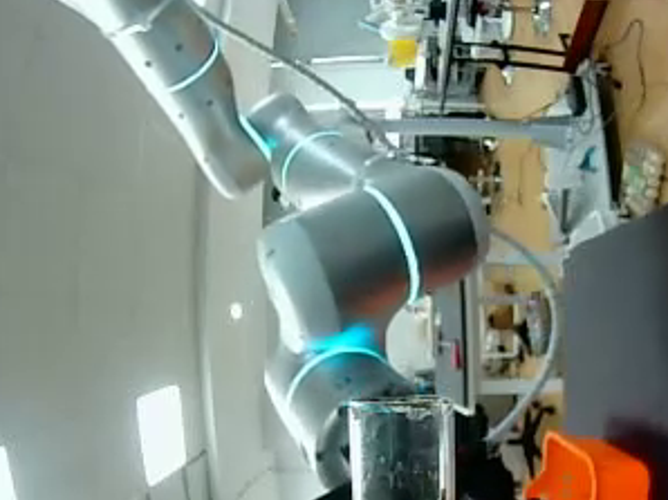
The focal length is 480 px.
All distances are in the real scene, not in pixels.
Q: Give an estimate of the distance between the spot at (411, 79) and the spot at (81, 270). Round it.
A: ~15 ft.
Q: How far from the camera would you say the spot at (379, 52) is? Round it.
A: ~18 ft.
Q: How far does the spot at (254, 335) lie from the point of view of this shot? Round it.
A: ~17 ft.
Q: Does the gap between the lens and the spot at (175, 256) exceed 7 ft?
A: Yes.
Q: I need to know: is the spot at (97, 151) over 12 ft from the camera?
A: No.
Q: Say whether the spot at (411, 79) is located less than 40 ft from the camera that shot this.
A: Yes.
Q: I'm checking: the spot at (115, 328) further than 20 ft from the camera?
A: No.
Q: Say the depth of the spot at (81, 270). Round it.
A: ~8 ft.
